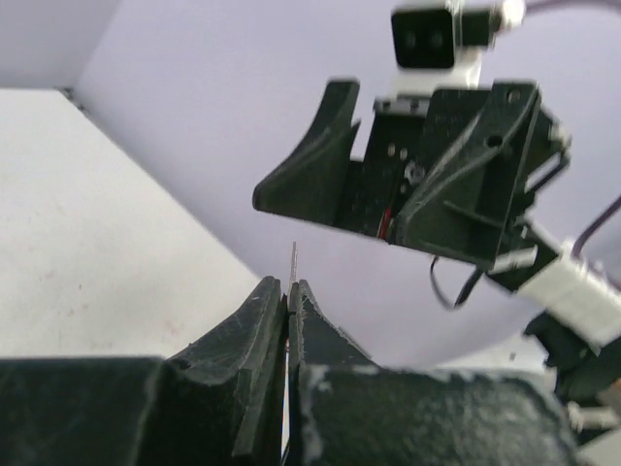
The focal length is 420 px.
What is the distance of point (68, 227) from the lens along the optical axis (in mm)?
568

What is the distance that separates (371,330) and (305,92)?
1.575ft

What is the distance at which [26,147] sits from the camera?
622 millimetres

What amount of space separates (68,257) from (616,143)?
2.846 feet

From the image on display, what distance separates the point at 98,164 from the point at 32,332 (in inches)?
14.46

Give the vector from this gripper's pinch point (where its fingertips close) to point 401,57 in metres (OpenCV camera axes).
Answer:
(0.068, -0.134, 0.129)

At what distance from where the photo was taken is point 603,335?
44.5 centimetres

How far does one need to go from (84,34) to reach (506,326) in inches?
37.77

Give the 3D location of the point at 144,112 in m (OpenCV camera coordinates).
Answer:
(-0.337, -0.244, 0.841)

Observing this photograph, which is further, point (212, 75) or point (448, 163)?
point (212, 75)

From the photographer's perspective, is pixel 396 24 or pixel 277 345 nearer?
pixel 277 345

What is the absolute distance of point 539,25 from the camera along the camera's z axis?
2.242ft

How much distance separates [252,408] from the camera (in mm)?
70

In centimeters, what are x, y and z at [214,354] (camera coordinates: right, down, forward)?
(-1.8, 2.3, 7.9)

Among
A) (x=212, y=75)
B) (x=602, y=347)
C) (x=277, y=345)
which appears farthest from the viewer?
(x=212, y=75)

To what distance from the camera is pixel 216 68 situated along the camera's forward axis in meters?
0.78

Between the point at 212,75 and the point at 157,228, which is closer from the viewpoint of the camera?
the point at 157,228

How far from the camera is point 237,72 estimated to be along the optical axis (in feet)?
2.55

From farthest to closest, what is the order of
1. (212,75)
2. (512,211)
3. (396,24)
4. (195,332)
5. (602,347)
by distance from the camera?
(212,75)
(195,332)
(602,347)
(512,211)
(396,24)

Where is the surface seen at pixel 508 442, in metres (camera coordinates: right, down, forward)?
(0.014, 0.015, 0.030)

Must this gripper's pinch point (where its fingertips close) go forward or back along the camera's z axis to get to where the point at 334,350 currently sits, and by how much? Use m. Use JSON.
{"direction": "back", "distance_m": 0.067}

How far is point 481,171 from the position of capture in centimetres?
22.4

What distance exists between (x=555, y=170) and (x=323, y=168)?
201mm

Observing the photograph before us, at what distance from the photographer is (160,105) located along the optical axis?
2.720ft

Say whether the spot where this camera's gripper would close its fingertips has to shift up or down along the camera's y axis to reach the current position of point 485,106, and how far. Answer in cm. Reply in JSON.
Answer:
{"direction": "up", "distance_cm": 8.5}

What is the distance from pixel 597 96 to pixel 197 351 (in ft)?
2.72

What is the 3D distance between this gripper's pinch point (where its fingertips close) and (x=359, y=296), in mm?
708
